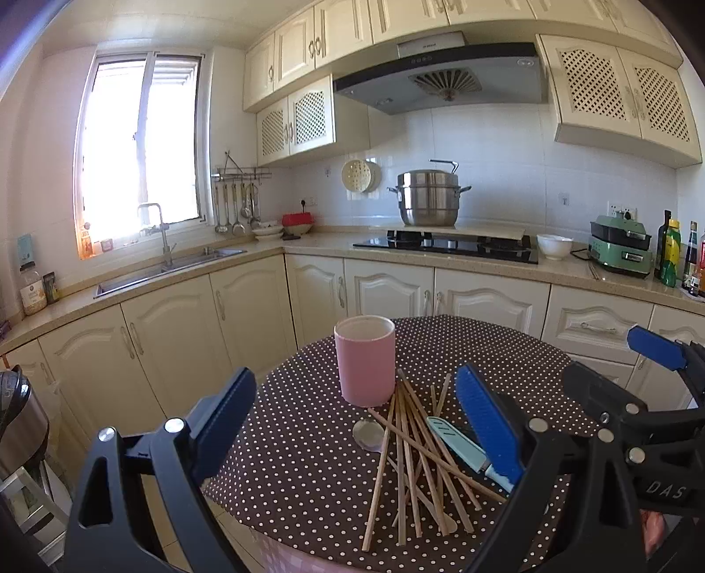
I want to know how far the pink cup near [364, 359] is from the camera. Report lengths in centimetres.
approx. 34.0 cm
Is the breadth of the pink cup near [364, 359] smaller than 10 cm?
yes
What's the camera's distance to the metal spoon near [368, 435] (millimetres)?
approx. 300 mm
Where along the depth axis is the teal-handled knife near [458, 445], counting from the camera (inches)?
approx. 10.3 in
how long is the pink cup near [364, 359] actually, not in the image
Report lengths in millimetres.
approx. 136 mm
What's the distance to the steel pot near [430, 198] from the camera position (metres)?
approx. 1.067 m
